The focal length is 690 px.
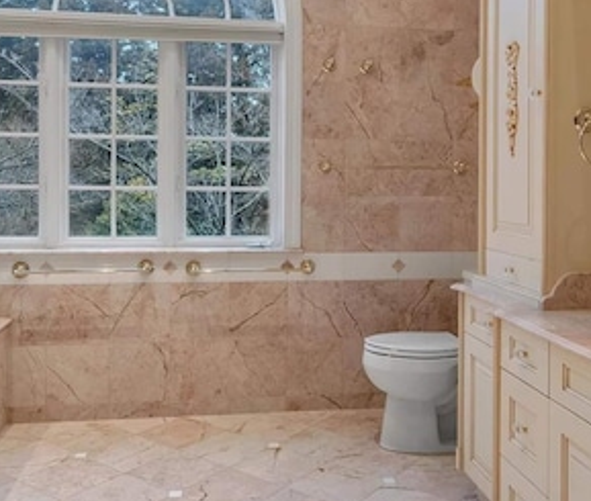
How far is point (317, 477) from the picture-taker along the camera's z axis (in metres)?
2.77

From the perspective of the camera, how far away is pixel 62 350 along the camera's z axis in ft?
11.0

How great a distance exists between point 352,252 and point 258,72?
105cm

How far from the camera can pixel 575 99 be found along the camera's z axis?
210cm

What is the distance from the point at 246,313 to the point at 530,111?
1.78 meters

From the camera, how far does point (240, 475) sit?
9.15 ft

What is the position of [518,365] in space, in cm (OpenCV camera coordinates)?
(67, 34, 209)

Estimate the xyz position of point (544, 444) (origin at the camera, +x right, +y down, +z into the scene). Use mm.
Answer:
(680, 523, 1913)

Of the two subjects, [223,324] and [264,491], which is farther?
[223,324]

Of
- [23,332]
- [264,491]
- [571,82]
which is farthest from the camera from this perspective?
[23,332]

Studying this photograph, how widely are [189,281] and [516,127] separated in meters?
1.79

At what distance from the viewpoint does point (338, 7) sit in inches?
132

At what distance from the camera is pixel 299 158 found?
3403mm

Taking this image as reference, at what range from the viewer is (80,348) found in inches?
132

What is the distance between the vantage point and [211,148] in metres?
3.52

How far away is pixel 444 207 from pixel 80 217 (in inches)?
73.1

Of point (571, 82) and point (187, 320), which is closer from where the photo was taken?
point (571, 82)

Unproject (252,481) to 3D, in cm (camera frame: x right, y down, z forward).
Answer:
(-16, 88, 274)

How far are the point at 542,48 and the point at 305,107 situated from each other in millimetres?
1485

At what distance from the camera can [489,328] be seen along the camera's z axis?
2334mm

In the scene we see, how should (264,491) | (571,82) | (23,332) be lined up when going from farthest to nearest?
(23,332)
(264,491)
(571,82)

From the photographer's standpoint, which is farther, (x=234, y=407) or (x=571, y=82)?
(x=234, y=407)

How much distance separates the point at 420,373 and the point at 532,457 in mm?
913
